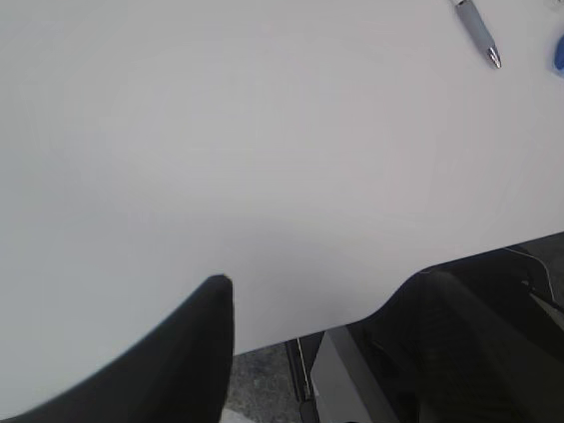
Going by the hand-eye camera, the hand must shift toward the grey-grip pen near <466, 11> up.
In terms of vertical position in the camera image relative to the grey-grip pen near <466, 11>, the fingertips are further down.
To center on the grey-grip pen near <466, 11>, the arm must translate right.
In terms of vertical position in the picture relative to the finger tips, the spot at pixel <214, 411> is further down.
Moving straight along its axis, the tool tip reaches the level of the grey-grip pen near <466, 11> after 28.0 centimeters.
